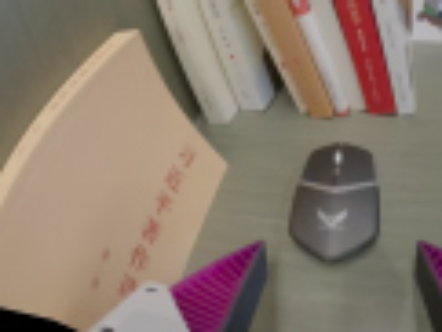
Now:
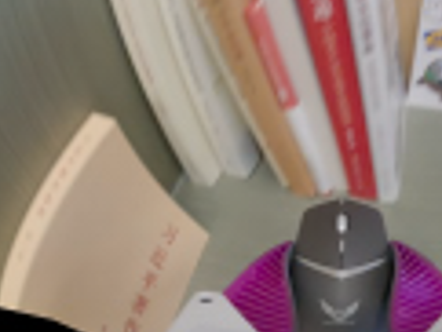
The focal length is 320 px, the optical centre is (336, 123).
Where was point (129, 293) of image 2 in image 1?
[140, 215]
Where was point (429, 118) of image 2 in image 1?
[434, 51]
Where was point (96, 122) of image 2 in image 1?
[120, 36]
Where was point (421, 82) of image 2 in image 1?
[422, 16]
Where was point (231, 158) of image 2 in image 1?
[248, 89]
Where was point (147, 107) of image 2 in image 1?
[166, 38]
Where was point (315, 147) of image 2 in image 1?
[329, 57]
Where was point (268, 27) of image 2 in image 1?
out of view
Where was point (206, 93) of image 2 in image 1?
[222, 17]
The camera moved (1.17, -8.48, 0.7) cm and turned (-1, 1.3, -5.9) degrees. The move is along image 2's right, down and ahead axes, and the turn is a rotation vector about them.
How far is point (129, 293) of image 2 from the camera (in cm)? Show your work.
Same point in image 1: (140, 215)
Lens distortion: too large to triangulate
Depth ≈ 17.8 cm
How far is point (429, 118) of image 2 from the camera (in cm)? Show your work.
Same point in image 1: (434, 51)
Lens distortion: too large to triangulate
Depth ≈ 40.3 cm
